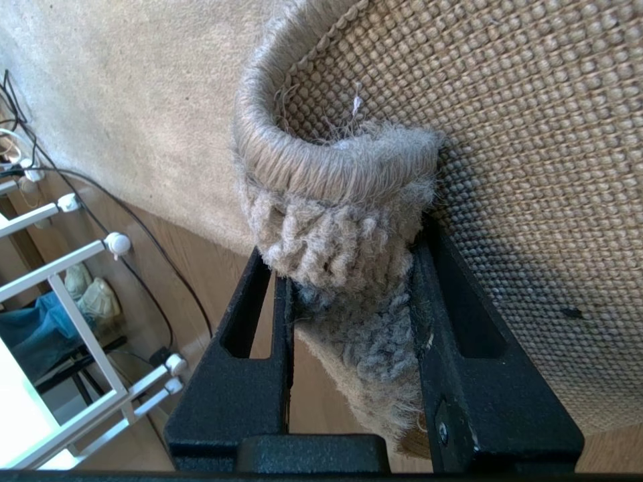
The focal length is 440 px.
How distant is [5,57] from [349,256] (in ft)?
3.61

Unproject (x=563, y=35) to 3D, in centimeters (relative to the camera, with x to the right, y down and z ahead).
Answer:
(6.1, -5.2, 11.1)

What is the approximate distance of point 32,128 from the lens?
3.373 ft

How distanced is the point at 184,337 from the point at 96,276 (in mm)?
570

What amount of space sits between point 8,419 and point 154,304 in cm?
42.4

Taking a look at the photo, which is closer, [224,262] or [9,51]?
[224,262]

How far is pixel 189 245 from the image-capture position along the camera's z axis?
27.87 inches

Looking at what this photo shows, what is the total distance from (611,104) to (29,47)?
0.93 metres

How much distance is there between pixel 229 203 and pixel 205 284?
10.52 inches

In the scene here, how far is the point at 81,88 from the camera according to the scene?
673 mm

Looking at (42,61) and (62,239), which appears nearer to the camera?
(42,61)

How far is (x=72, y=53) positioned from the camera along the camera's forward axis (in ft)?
2.04

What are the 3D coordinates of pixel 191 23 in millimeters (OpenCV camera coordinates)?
(-120, -200, 400)

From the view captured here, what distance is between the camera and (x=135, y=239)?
2.979 ft

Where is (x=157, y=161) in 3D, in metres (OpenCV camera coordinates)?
(-0.230, -0.111, 0.605)

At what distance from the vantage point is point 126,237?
93.9 centimetres

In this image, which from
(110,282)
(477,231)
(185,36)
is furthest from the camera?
(110,282)

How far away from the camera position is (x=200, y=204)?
0.58 metres

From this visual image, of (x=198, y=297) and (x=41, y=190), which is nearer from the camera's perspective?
(x=198, y=297)

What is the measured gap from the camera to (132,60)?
1.657 feet

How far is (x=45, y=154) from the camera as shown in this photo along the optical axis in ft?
3.47

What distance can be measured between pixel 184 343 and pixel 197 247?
439 millimetres

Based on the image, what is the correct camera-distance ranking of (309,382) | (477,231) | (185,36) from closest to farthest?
(477,231), (185,36), (309,382)
